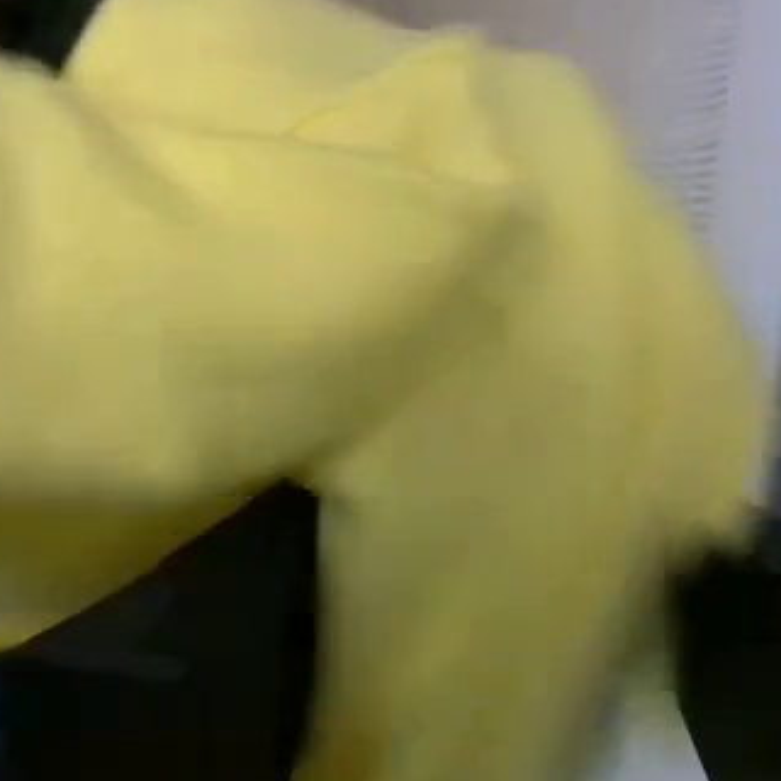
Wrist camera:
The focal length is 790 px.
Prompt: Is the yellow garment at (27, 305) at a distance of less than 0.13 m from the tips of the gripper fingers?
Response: Yes.

